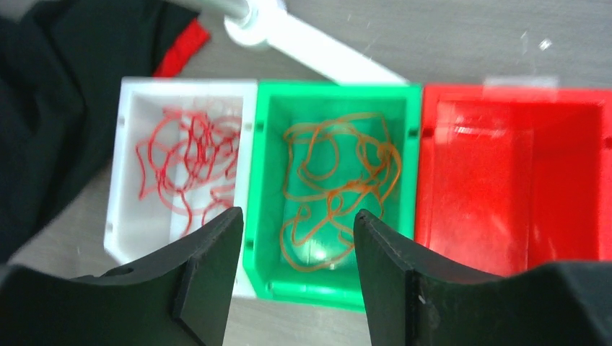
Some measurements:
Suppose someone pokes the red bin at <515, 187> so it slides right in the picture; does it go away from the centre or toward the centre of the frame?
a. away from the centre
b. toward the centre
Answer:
a
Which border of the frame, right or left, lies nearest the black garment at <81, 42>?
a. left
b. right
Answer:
a
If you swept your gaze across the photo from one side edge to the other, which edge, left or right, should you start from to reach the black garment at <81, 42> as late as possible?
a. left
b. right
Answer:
b
